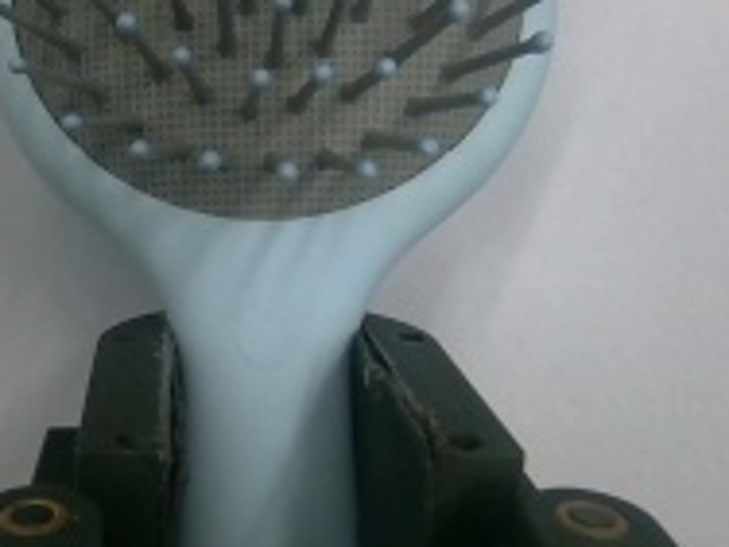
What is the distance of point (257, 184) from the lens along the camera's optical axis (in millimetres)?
91

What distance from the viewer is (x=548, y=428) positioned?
0.434 ft

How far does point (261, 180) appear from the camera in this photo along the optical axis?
0.091 metres

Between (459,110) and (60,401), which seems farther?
(60,401)

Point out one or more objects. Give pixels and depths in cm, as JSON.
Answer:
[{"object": "hairbrush", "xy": [277, 157], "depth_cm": 9.1}]

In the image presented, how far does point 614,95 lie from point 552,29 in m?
0.047

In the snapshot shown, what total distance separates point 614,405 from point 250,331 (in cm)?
6.7

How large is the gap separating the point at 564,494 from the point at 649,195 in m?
0.075

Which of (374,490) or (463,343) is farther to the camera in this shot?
(463,343)

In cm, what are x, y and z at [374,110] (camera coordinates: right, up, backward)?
(0.1, 1.7, -9.3)

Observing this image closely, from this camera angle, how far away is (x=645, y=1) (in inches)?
5.74

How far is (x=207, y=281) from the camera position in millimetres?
91

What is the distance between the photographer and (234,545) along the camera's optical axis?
8.6 cm

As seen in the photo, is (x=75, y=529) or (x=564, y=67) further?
(x=564, y=67)

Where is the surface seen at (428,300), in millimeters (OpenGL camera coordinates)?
(9, -4, -133)

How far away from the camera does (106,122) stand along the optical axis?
8.9cm

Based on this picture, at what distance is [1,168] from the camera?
0.412ft

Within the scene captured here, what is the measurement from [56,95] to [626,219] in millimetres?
89
